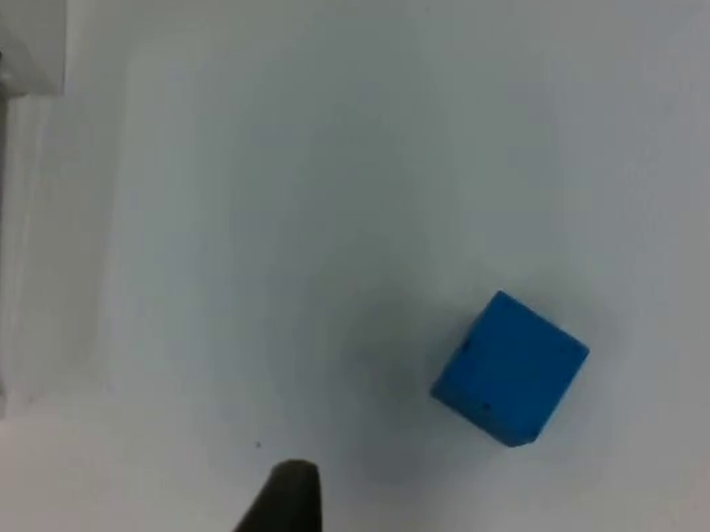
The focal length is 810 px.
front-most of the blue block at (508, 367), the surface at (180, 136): the blue block at (508, 367)
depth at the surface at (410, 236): 42.4 cm
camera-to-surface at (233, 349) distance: 40.4 cm
